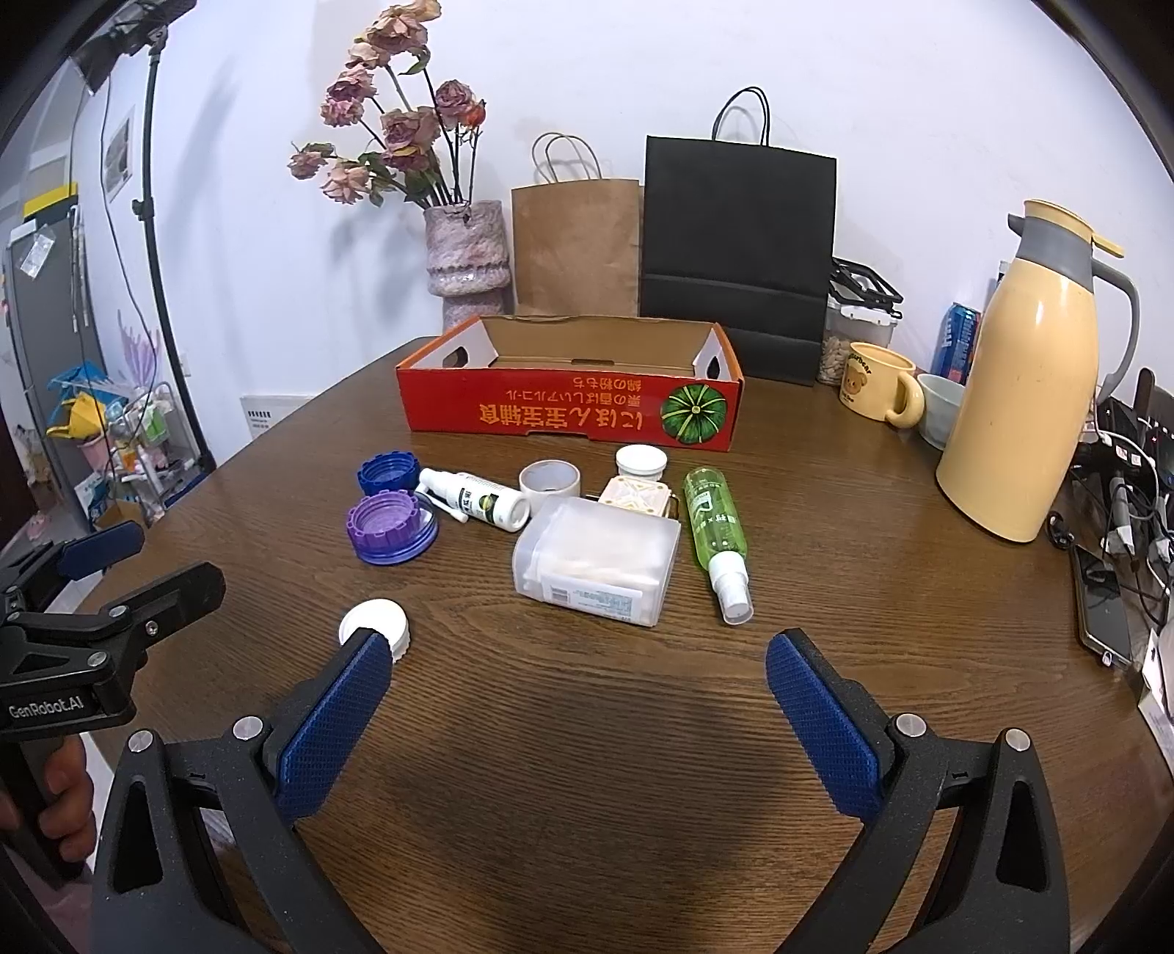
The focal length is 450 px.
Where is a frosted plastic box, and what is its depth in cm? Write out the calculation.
Position in the image: (599, 562)
Opposite edges: (518, 540), (669, 575)
Apparent size = √((669 − 518)² + (575 − 540)²) = 155 px
Actual size ≈ 8.3 cm
Distance from the camera = focal length × actual size / apparent size = 450 × 8.3 / 155 = 24.1 cm
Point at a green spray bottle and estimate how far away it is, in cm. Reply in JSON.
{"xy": [716, 525], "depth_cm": 26.7}
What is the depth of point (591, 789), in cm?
16.7
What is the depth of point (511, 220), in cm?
63.4
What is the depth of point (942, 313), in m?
0.506
